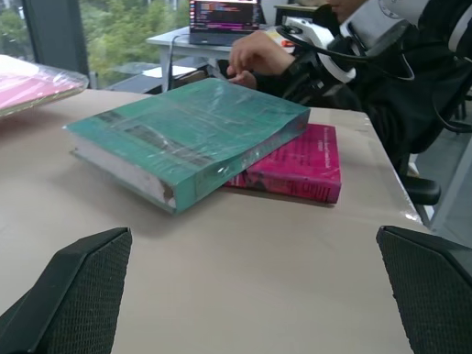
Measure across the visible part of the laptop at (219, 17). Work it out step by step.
True span ≈ 19.7 cm
Edge pixels: (190, 17), (260, 17)
Span in the image = 260 − 190 = 70 px
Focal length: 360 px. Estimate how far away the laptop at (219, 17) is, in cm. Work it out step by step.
Depth = focal length × true span ÷ span in the image = 360 × 19.7 ÷ 70 = 101.3 cm
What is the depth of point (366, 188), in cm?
41.2
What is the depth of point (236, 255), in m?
0.300
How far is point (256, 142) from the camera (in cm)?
37.6
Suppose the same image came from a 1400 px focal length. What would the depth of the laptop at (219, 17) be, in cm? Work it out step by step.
Depth = focal length × true span ÷ span in the image = 1400 × 19.7 ÷ 70 = 394.0 cm
